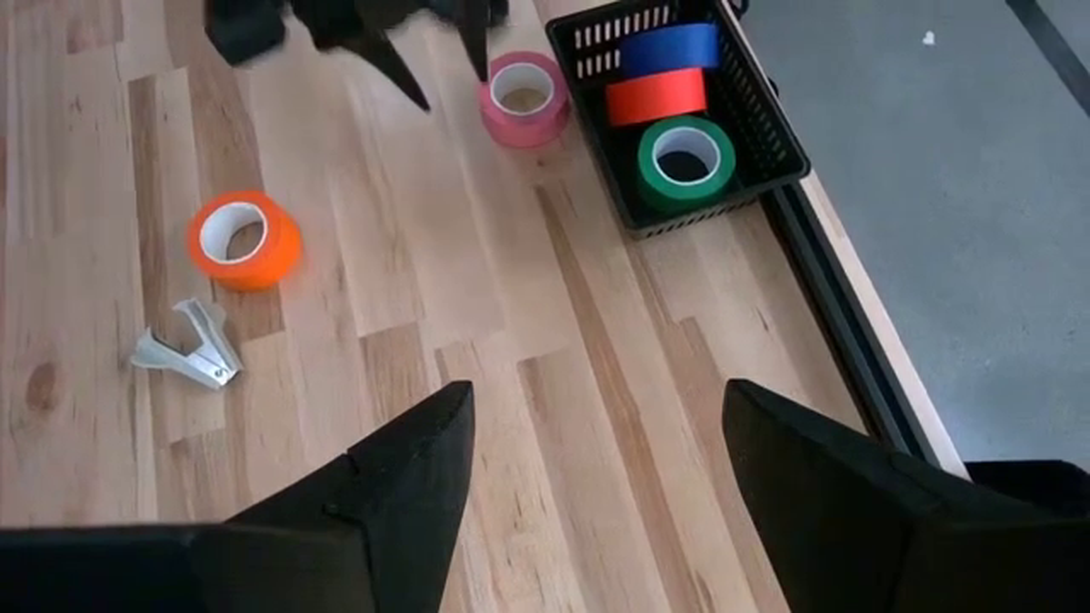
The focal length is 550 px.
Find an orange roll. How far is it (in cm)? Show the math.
Pixel: (247, 273)
Opposite edges: (206, 205), (280, 278)
Size in the image = √((280 - 206)² + (278 - 205)²) = 104 px
Real size ≈ 6.5 cm
Distance from the camera = focal length × real size / size in the image = 550 × 6.5 / 104 = 34.4 cm
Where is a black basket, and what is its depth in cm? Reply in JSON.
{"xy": [588, 33], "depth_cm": 36.1}
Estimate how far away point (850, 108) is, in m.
1.367
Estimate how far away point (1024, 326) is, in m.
1.180
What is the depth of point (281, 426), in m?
0.329
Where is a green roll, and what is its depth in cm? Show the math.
Pixel: (683, 135)
Opposite edges: (639, 168), (735, 159)
Size in the image = √((735 - 639)² + (168 - 159)²) = 96 px
Real size ≈ 6.1 cm
Distance from the camera = focal length × real size / size in the image = 550 × 6.1 / 96 = 34.9 cm
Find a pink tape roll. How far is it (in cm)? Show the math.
Pixel: (523, 70)
Opposite edges: (517, 51), (531, 147)
Size in the image = √((531 - 517)² + (147 - 51)²) = 97 px
Real size ≈ 6.7 cm
Distance from the camera = focal length × real size / size in the image = 550 × 6.7 / 97 = 38.0 cm
